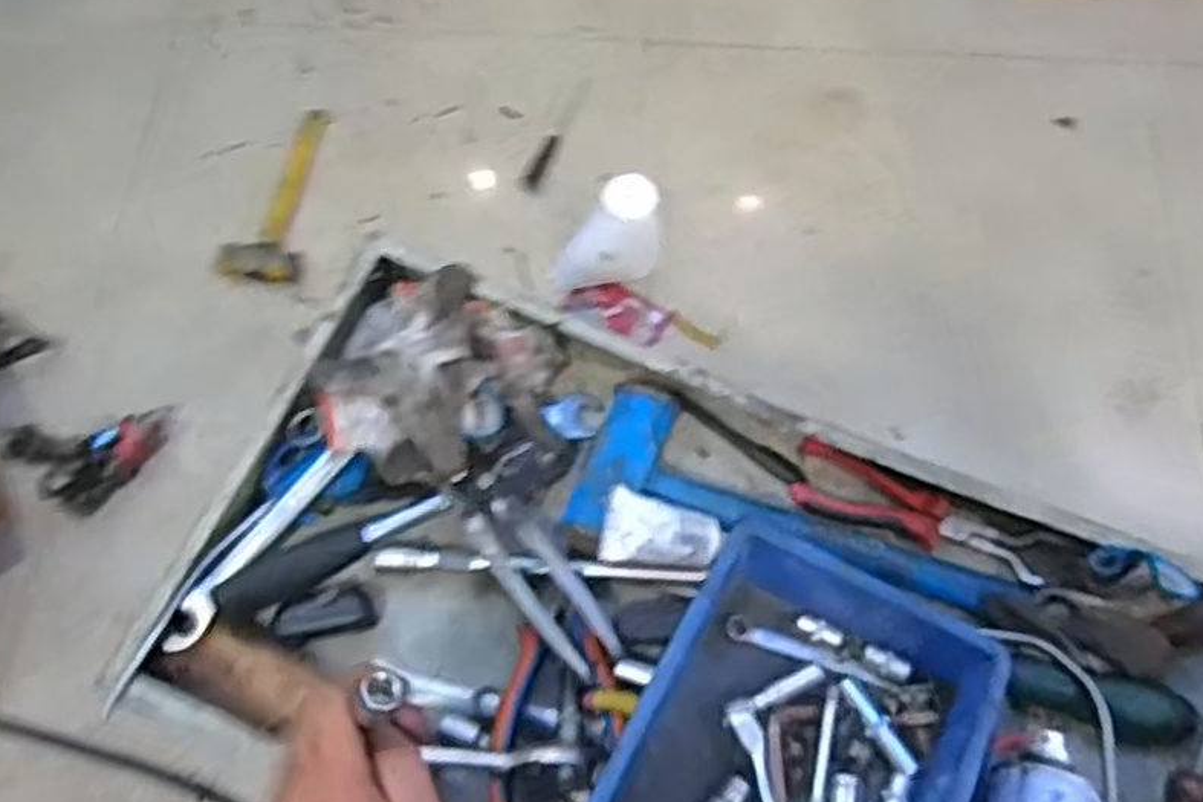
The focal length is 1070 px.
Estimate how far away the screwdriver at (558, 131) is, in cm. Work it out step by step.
Edge pixels: (580, 82), (527, 194)
True span across the line of sight ≈ 20.1 cm
Span in the image = sqrt((580 - 527)^2 + (194 - 82)^2) = 124 px
Distance from the camera = focal length * true span / span in the image = 1070 * 20.1 / 124 = 173.4 cm
